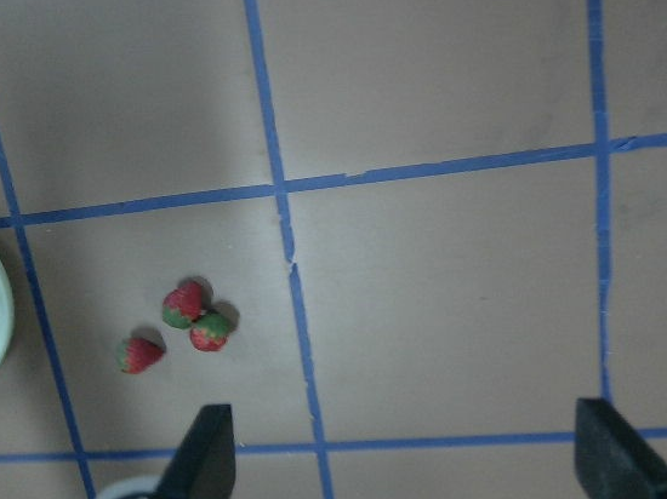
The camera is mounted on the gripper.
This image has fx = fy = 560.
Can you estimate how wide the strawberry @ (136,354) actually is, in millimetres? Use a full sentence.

The width of the strawberry @ (136,354) is 36 millimetres.

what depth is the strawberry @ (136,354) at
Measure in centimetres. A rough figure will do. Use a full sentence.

The camera sees the strawberry @ (136,354) at a depth of 47 centimetres.

